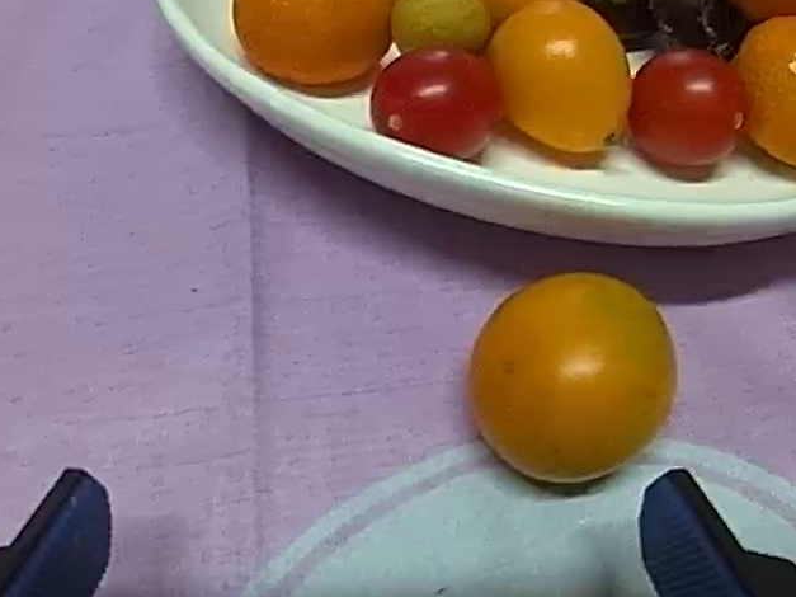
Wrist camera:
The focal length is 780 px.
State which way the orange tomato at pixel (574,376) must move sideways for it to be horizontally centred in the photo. left
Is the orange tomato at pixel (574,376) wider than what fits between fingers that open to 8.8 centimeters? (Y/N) N
